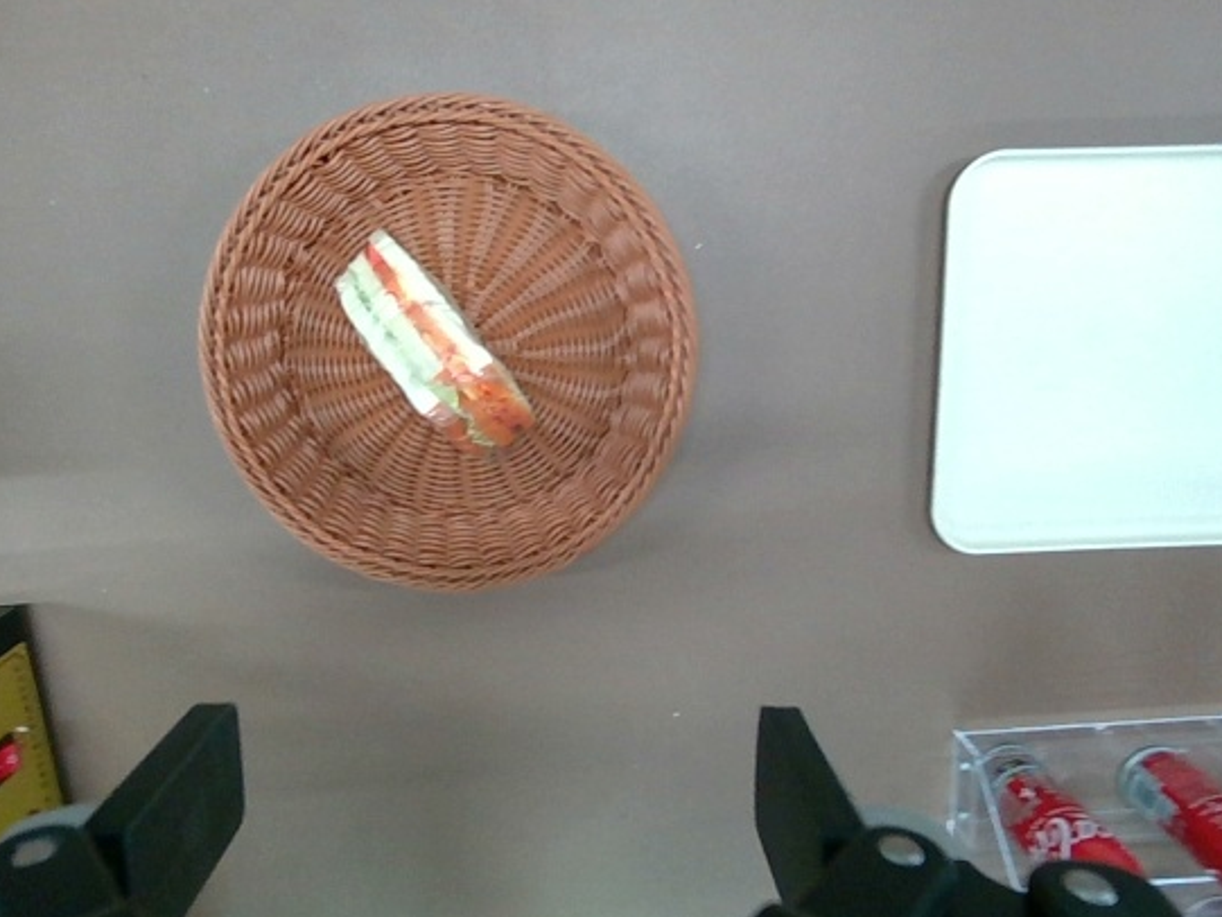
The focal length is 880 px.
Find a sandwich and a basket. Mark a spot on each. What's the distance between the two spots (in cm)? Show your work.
Sandwich: pixel (434, 342), depth: about 47.2 cm
Basket: pixel (294, 473), depth: about 54.9 cm
Difference in the image plane: about 12.4 cm
Depth difference = 54.9 - 47.2 = 7.7 cm
Total distance = sqrt(difference in the image plane^2 + depth difference^2) = sqrt(12.4^2 + 7.7^2) = 14.6 cm
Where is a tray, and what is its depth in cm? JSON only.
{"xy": [1119, 348], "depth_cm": 57.6}
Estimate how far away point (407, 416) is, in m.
0.564
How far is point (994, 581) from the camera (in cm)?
60.9
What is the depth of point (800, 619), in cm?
61.2
